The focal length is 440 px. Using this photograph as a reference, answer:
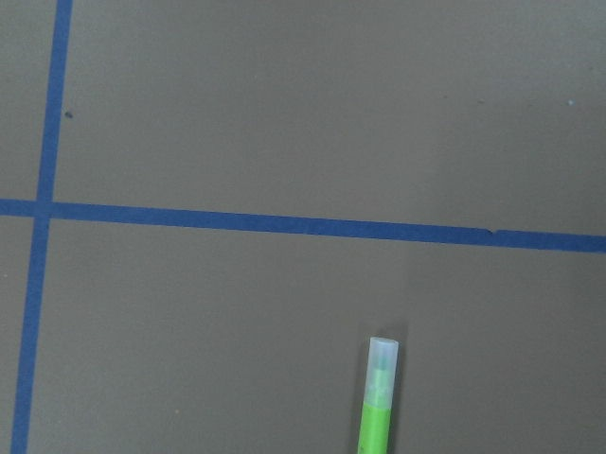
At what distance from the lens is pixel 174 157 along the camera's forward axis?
0.879 feet

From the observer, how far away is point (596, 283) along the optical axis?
0.833 ft

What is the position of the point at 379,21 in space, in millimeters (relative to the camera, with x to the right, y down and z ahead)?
(46, -127, 267)

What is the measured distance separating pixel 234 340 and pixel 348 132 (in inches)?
5.57

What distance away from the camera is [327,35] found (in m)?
0.268

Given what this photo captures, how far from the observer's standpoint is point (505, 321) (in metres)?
0.255

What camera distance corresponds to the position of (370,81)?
0.871 feet

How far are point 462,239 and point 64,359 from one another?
0.814ft

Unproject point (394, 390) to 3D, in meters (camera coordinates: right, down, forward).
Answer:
(0.053, 0.094, 0.256)

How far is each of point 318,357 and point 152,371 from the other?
0.325 feet

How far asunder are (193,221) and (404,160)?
5.19 inches

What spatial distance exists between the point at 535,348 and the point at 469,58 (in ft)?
0.576

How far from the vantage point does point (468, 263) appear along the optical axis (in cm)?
25.7

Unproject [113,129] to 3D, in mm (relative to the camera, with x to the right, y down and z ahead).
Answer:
(-117, -62, 270)

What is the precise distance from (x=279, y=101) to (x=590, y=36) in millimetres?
191

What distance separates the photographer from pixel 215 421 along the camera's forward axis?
25.9 centimetres

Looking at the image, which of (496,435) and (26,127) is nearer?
(496,435)

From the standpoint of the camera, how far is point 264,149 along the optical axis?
0.872 ft

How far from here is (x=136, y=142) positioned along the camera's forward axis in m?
0.269
